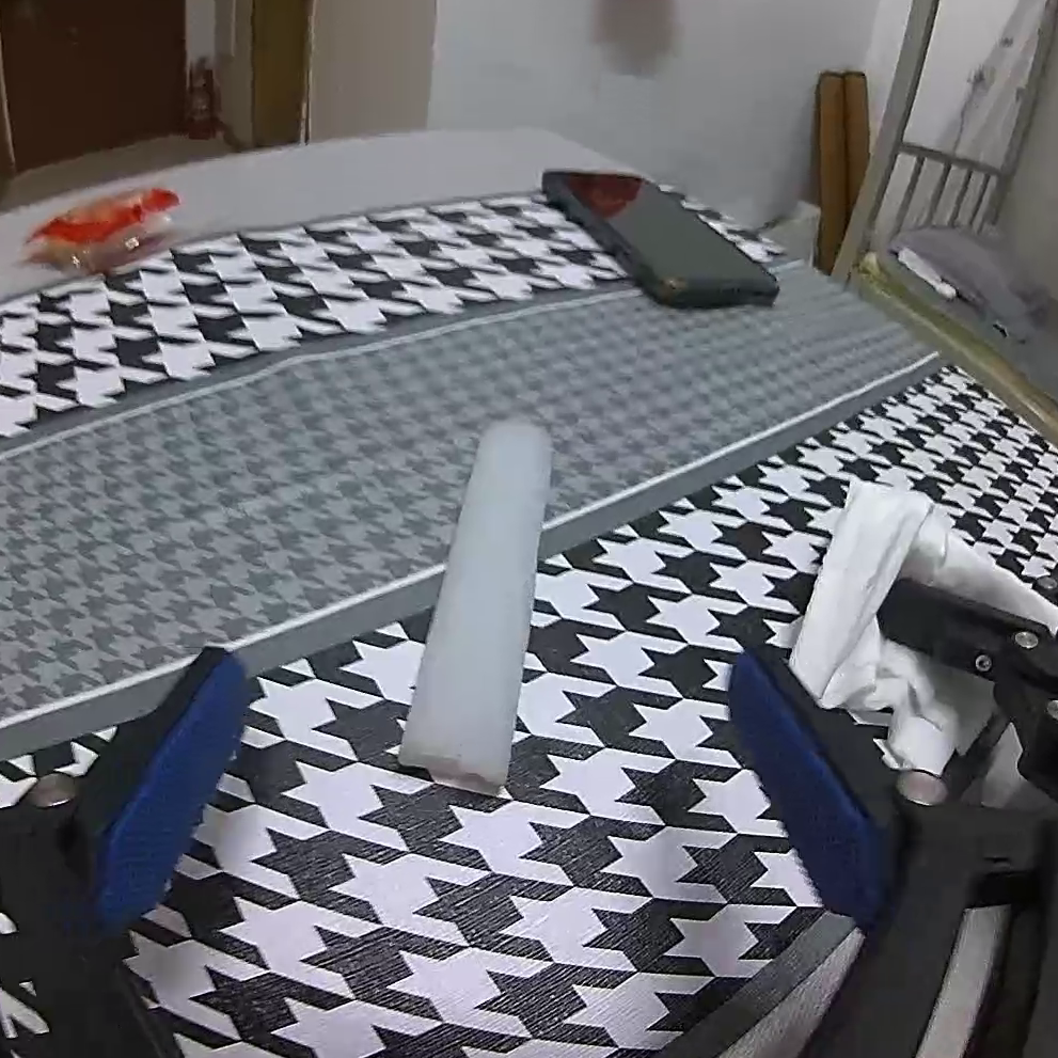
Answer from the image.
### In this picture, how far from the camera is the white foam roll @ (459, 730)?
0.126 metres

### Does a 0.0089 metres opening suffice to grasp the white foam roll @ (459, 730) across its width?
no

